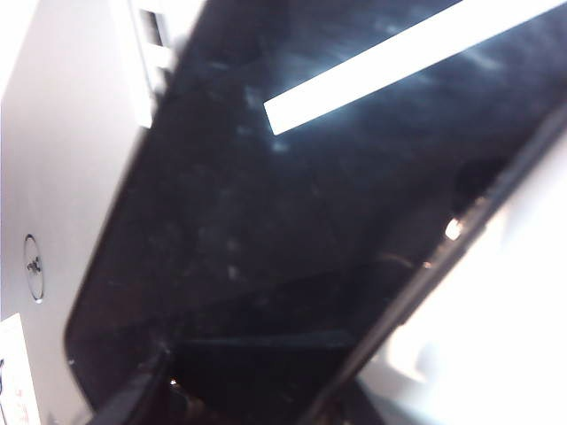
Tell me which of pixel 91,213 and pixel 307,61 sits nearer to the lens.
Pixel 307,61.
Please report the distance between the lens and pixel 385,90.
0.079 m.
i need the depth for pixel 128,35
0.127 m.
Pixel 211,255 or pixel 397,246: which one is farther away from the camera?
Pixel 211,255.
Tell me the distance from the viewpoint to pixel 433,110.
0.074 m.
